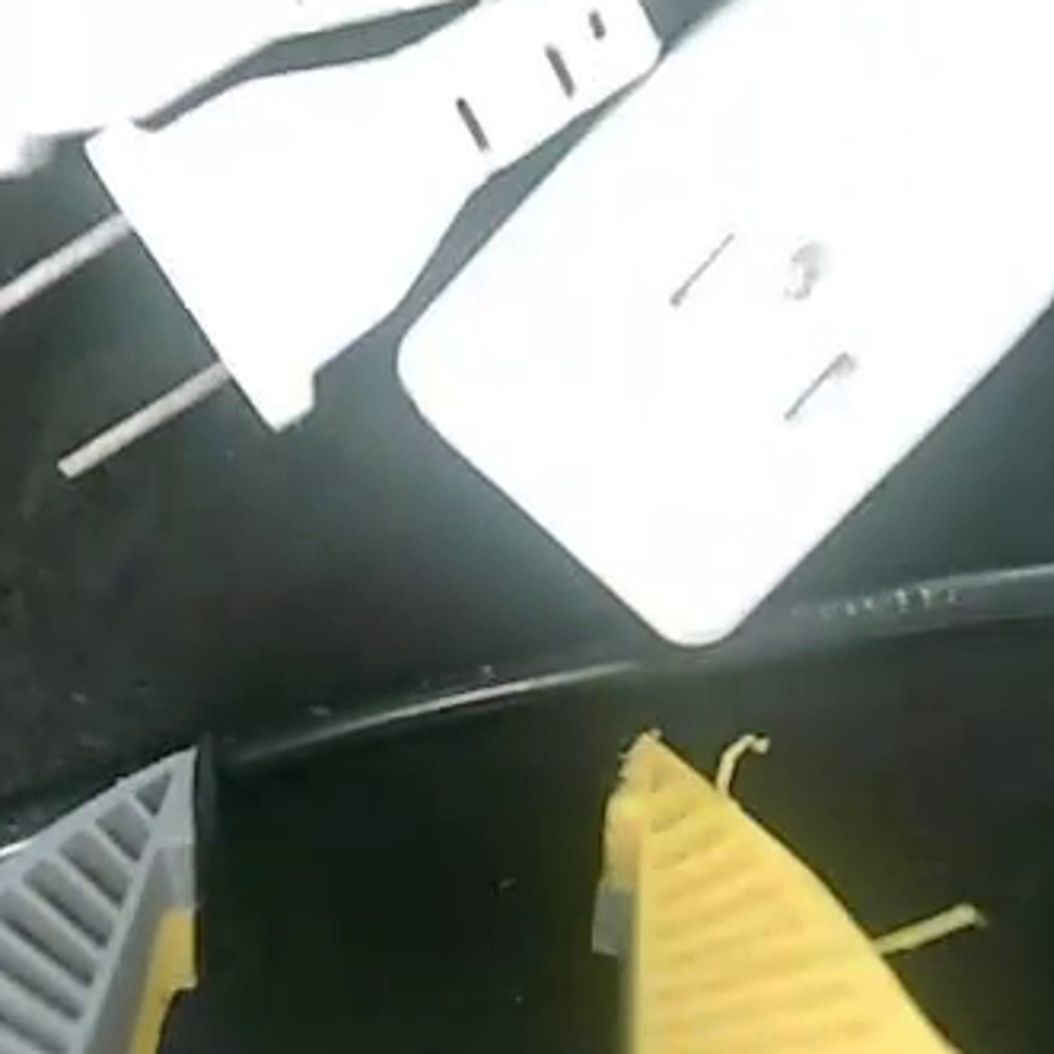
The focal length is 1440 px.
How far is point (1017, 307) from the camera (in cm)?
10.3
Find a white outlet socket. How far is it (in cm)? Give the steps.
Position in the image: (772, 269)
Edge pixels: (671, 56), (989, 368)
Size in pixels = sqrt((989 - 671)**2 + (368 - 56)**2) = 445 px
Physical size ~ 3.2 cm
Depth = focal length * physical size / size in pixels = 1440 * 3.2 / 445 = 10.4 cm
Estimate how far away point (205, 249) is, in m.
0.10
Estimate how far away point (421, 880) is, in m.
0.13
